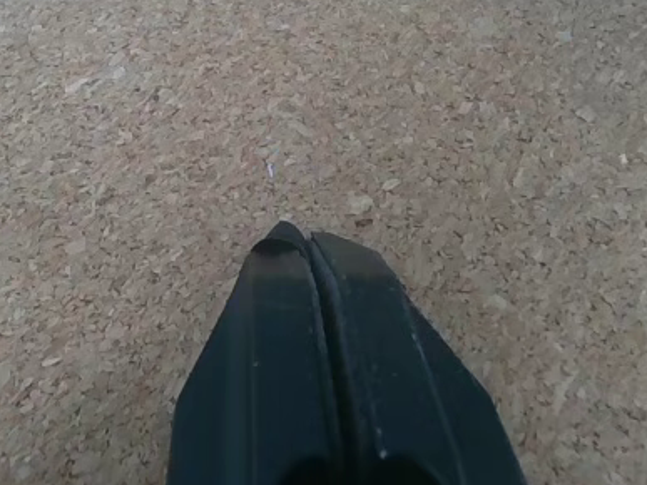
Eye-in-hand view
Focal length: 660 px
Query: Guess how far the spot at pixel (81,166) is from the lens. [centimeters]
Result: 11.5 cm
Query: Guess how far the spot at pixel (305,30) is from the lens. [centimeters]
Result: 13.6 cm
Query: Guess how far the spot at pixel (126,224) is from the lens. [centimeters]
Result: 10.9 cm
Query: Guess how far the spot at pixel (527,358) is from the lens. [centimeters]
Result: 10.2 cm
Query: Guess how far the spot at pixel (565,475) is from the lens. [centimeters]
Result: 9.3 cm
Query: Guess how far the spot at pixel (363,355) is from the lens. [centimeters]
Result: 6.9 cm
